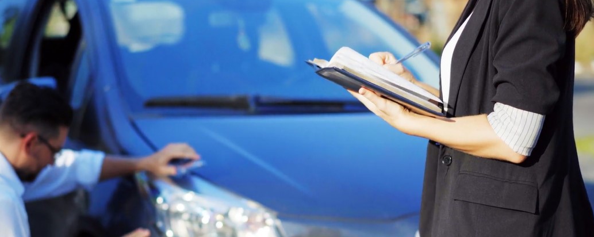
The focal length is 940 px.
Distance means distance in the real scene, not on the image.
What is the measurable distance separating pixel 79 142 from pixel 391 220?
55.5 inches

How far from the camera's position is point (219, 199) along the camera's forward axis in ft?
9.62

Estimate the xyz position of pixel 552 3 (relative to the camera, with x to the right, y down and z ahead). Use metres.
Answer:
(0.50, -0.23, 1.88)

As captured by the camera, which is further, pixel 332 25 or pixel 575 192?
pixel 332 25

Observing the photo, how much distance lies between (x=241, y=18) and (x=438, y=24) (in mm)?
21513

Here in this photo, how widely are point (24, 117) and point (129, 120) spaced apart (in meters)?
0.58

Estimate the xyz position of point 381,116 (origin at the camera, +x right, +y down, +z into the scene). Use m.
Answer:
(0.19, 0.00, 2.07)

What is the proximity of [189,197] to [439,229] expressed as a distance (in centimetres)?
113

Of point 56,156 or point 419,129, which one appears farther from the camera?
point 56,156

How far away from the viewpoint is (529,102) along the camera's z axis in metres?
1.85

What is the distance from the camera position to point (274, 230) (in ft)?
9.30

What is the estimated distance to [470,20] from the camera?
6.60ft

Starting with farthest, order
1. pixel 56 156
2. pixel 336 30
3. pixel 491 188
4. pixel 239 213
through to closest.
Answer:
pixel 336 30 → pixel 56 156 → pixel 239 213 → pixel 491 188

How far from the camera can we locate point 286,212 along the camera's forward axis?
9.39 ft

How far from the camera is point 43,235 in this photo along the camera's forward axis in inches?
150

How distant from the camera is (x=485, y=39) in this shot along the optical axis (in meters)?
1.95

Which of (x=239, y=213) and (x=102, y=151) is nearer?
(x=239, y=213)

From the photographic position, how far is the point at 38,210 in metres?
3.80

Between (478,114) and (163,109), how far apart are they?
1.85m

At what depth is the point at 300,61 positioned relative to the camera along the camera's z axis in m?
4.13

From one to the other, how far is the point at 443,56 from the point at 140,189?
1355mm

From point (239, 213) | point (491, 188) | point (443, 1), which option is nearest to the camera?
point (491, 188)

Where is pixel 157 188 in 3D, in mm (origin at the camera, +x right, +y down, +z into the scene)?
(-458, 229, 3049)
